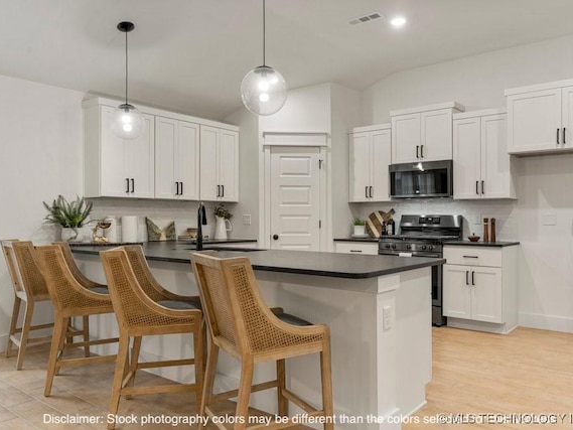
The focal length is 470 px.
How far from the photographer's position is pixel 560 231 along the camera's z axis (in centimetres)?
473

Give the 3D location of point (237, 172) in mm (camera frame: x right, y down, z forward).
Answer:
(-637, -547, 6144)

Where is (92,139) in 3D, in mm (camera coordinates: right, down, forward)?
(-1973, -767, 4867)

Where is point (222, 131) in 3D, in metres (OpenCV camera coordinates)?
(-0.81, -1.05, 5.98)

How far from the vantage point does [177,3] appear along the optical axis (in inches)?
155

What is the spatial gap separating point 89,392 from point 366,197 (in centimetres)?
381

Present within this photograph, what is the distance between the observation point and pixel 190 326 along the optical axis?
262 cm

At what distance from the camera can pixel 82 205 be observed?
15.8ft

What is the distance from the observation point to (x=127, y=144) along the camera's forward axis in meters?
5.00

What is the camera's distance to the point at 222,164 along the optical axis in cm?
598

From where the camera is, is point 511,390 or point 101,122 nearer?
point 511,390

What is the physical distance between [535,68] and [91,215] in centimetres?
488

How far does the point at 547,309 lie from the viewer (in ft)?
15.8

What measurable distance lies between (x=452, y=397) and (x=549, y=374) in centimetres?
97

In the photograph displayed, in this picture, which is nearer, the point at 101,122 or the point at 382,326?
the point at 382,326

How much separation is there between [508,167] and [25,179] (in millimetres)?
4721

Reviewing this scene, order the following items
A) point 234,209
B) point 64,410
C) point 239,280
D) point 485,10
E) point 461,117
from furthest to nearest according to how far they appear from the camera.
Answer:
point 234,209 → point 461,117 → point 485,10 → point 64,410 → point 239,280

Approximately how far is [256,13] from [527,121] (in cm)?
279

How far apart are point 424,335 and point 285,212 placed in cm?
322

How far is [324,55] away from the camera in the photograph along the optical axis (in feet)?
17.2

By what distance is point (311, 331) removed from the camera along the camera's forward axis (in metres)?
2.12

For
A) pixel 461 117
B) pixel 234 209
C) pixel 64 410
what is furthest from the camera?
pixel 234 209
